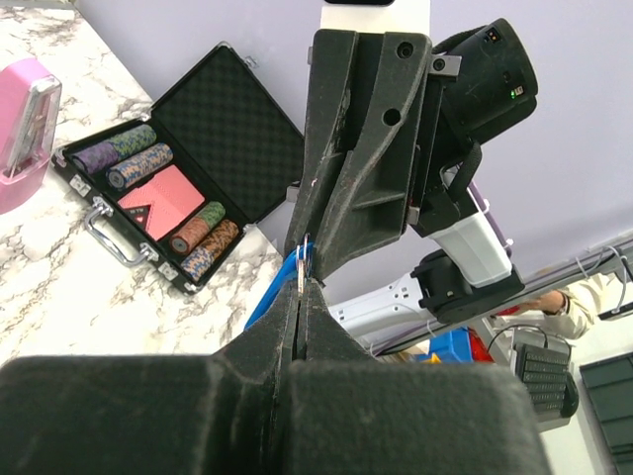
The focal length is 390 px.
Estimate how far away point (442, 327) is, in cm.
87.2
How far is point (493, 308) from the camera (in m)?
0.528
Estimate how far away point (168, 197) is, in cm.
69.4
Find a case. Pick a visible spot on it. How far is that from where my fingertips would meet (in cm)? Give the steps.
Where the fingertips would meet: at (302, 291), depth ≈ 14.9 cm
Case: at (235, 145), depth ≈ 77.1 cm
Ahead = object depth - fingertip depth = 77.1 - 14.9 = 62.2 cm
Right of the fingertips ≈ -16.0 cm
Down from the fingertips ≈ -21.0 cm
Straight-line distance = √(ahead² + right² + down²) = √(62.2² + (-16.0)² + (-21.0)²) = 67.6 cm
